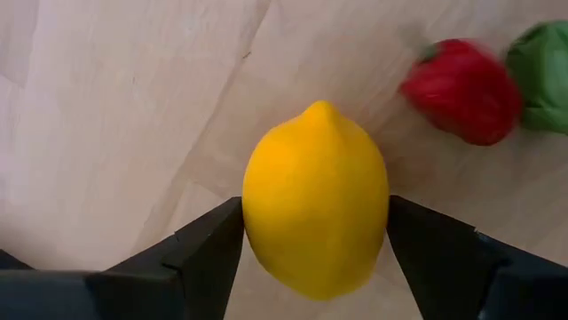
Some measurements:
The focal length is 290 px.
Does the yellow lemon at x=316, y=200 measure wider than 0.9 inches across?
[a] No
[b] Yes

b

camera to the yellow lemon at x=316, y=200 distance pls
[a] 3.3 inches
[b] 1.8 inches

a

